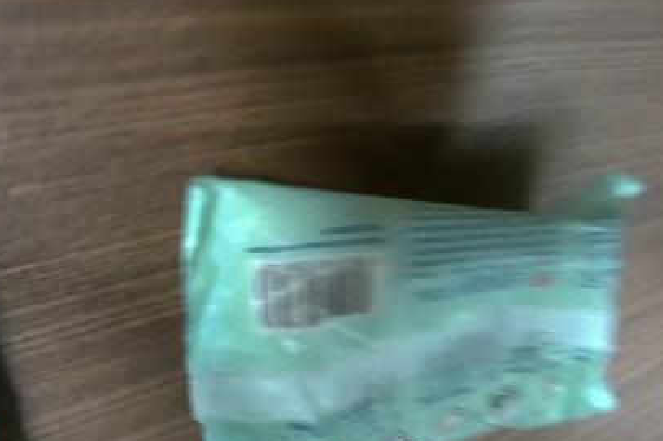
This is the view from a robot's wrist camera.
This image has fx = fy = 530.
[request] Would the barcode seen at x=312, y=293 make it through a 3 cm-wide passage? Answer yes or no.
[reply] yes
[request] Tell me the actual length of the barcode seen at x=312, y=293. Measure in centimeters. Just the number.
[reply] 2.5
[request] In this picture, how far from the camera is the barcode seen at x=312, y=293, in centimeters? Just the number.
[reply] 11.1
